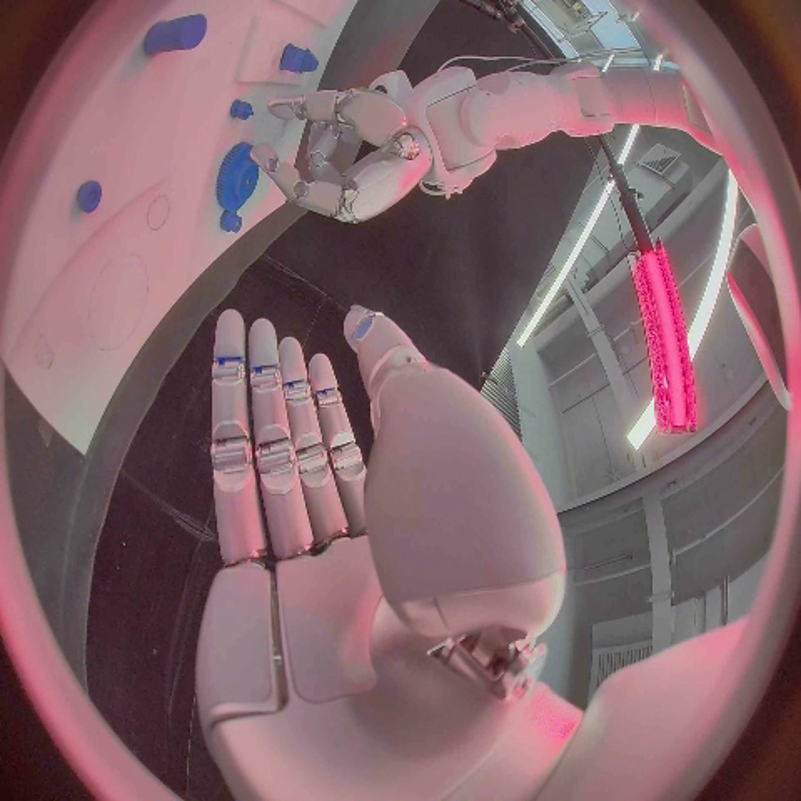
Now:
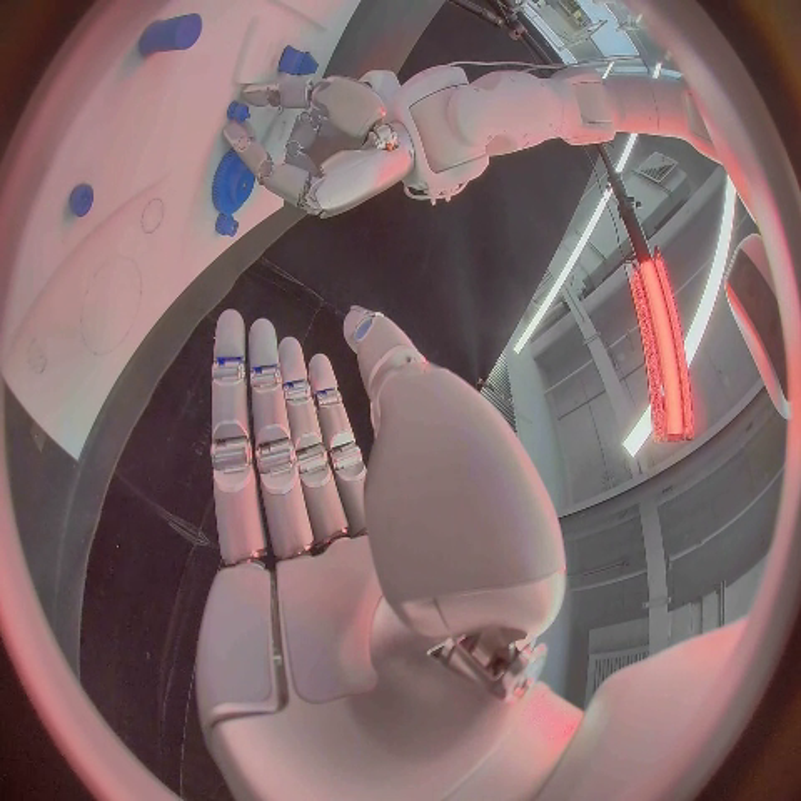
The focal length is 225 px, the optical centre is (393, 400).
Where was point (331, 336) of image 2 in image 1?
[332, 334]
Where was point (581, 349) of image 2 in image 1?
[585, 342]
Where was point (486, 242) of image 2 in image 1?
[488, 235]
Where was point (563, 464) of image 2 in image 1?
[567, 458]
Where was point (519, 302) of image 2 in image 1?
[522, 295]
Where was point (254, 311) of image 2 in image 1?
[255, 310]
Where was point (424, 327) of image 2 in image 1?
[427, 321]
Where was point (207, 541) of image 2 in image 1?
[213, 537]
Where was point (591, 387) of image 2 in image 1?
[595, 381]
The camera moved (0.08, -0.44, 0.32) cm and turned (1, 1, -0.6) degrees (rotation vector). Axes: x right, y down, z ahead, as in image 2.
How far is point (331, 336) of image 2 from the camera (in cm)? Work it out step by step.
In image 1: (332, 334)
Lens distortion: too large to triangulate
Depth ≈ 92.1 cm
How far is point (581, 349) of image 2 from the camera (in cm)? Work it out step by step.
In image 1: (585, 342)
Lens distortion: too large to triangulate
Depth ≈ 214.2 cm
